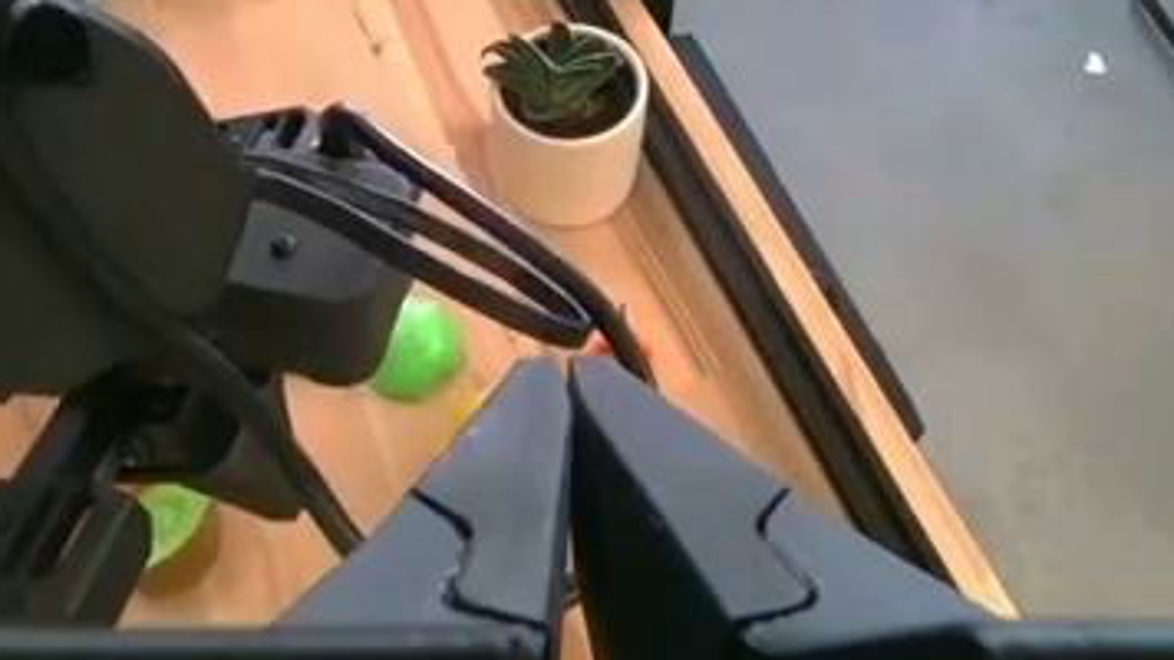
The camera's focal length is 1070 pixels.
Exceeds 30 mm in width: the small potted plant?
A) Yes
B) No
A) Yes
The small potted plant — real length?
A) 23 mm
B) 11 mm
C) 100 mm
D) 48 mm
C) 100 mm
